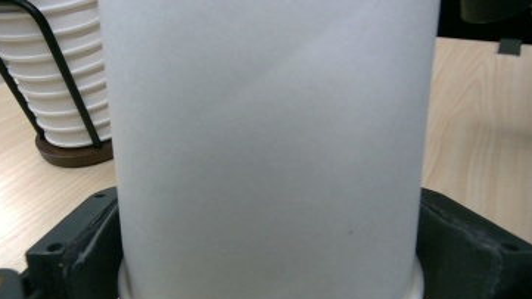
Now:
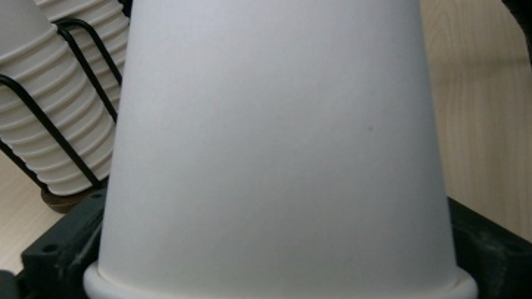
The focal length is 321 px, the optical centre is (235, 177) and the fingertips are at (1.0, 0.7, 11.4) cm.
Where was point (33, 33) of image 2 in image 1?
out of view
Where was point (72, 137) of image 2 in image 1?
[85, 89]
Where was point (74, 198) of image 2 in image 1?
[70, 151]
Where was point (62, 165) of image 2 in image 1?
[66, 115]
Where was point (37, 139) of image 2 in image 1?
[48, 80]
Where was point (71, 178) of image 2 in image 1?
[72, 131]
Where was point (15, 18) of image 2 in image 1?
out of view
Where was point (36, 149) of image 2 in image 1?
[43, 91]
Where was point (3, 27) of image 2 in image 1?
out of view
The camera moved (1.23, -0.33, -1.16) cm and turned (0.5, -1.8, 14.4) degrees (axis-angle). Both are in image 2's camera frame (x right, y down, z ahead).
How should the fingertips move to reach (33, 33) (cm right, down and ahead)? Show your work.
In image 1: out of view, so can't triangulate
Estimated depth ≈ 22.3 cm
Right of the camera ≈ -14.2 cm
Down from the camera ≈ -10.1 cm
From the fingertips = (right, down, depth) − fingertips = (-14.2, -10.1, 22.3) − (1.0, 0.7, 11.4) = (-15.2, -10.8, 10.9) cm
If I closed now, would that point be between the fingertips? no
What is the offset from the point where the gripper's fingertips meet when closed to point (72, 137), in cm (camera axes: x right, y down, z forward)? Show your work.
In image 1: (85, 89)
Lens distortion: small
With the camera's turn undone = (85, 89) rotated by (-0.5, 1.8, -14.4) degrees = (81, 131)
Parallax in x = 81 − 72 = 9 px, too small to triangulate
Estimated depth ≈ 25.6 cm
Right of the camera = (x − centre x) × depth ÷ focal length = (72 − 235) × 25.6 ÷ 321 = -13.0 cm
Down from the camera = (y − centre y) × depth ÷ focal length = (137 − 177) × 25.6 ÷ 321 = -3.2 cm
From the fingertips = (right, down, depth) − fingertips = (-13.0, -3.2, 25.6) − (1.0, 0.7, 11.4) = (-14.0, -3.9, 14.2) cm
If I closed now, would that point be between the fingertips? no
